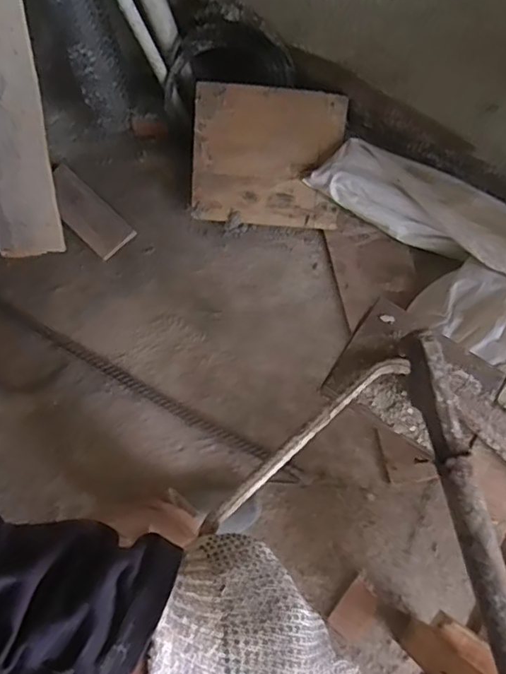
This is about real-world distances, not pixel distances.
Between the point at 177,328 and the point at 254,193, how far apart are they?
0.40m

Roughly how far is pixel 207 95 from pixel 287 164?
0.26 m

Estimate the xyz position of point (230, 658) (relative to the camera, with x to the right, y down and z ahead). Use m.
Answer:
(-0.011, 0.162, 0.286)

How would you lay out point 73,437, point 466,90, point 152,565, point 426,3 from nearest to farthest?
point 152,565
point 426,3
point 466,90
point 73,437

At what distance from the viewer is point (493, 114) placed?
47.49 inches

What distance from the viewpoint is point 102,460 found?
1301 mm

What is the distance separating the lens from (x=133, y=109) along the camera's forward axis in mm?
1519

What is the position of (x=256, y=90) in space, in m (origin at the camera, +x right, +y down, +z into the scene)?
(0.008, -0.616, 1.407)

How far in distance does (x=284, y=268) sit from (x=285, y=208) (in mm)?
155

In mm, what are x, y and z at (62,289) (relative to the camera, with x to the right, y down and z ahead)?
(-475, -119, 1414)

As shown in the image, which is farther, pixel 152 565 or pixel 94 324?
pixel 94 324

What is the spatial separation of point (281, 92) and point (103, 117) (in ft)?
1.52

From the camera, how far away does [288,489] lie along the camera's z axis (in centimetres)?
127.8

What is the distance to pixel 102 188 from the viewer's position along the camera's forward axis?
1.51m

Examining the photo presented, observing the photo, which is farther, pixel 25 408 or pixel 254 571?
pixel 25 408

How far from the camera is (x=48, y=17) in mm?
1340

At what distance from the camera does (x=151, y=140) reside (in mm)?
1524

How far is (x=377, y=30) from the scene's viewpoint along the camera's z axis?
1167mm

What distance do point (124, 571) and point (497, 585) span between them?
19.9cm

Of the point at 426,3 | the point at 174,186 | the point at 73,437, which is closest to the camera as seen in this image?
the point at 426,3

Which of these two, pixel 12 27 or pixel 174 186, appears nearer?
pixel 12 27

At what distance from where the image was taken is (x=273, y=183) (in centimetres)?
143.8

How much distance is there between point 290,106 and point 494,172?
1.701 ft
